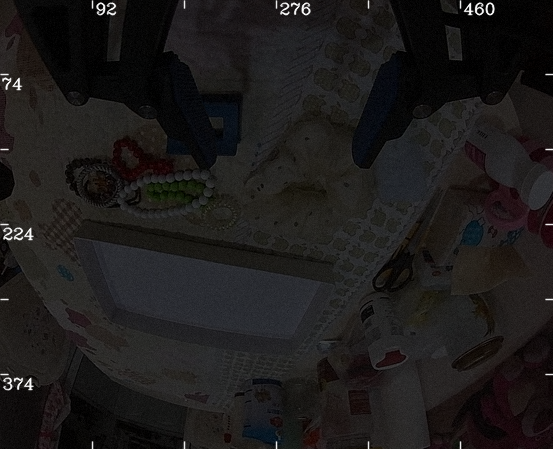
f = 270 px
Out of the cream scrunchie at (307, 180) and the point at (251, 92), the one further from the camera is the cream scrunchie at (307, 180).
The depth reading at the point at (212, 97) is 0.198 m.
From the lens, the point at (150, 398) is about 2.494 m away.
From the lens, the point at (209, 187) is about 0.253 m away.
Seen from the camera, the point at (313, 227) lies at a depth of 0.252 m.
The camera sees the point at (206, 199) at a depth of 0.258 m.
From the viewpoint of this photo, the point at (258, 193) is 0.248 m away.
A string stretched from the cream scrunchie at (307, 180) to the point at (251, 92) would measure 0.097 m.
